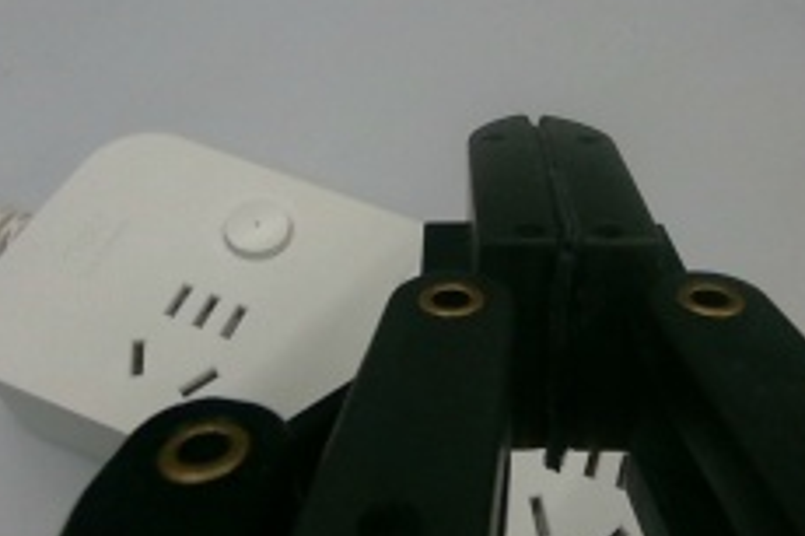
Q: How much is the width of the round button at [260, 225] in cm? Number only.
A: 1.4
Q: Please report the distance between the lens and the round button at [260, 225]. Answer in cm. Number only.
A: 17.0
